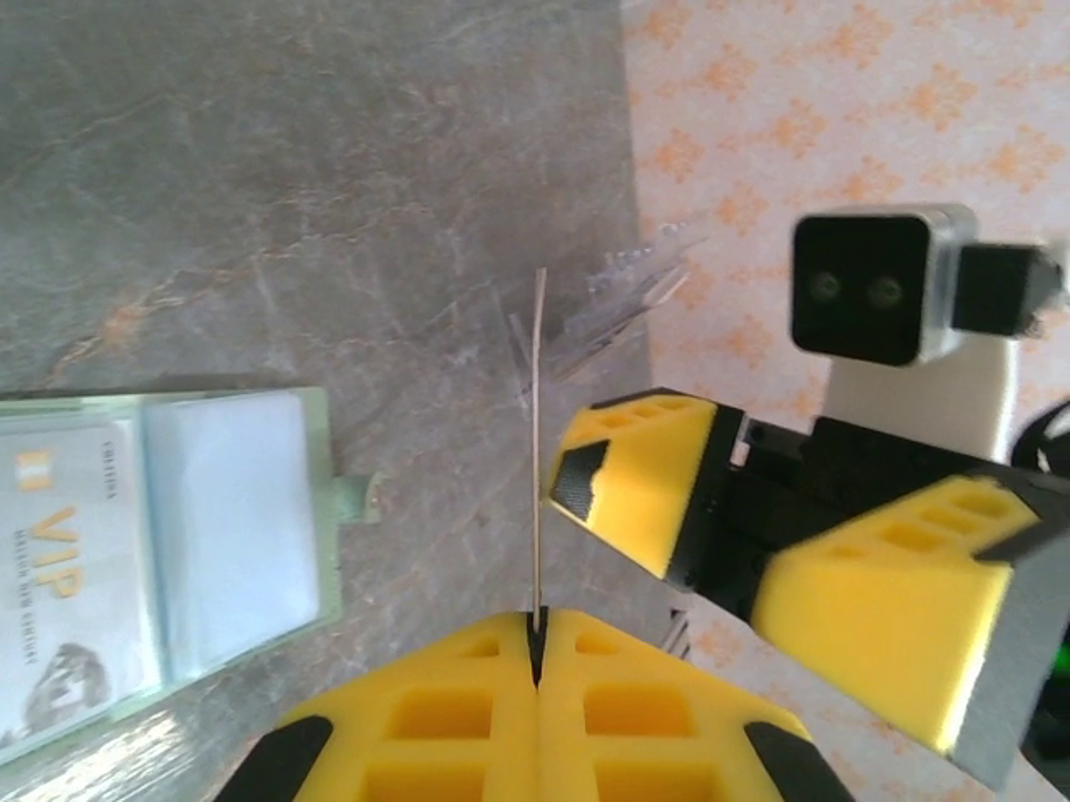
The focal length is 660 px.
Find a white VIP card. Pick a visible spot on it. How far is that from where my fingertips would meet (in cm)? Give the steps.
Where the fingertips would meet: at (535, 645), depth ≈ 9.4 cm
White VIP card: at (76, 614), depth ≈ 19.7 cm
Forward = object depth - fingertip depth = 19.7 - 9.4 = 10.3 cm
Right of the fingertips ≈ -13.8 cm
Down from the fingertips ≈ 2.9 cm
Distance = √(forward² + right² + down²) = √(10.3² + (-13.8)² + 2.9²) = 17.5 cm
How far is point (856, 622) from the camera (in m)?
0.111
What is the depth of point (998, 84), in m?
0.583
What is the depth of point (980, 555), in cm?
11.3
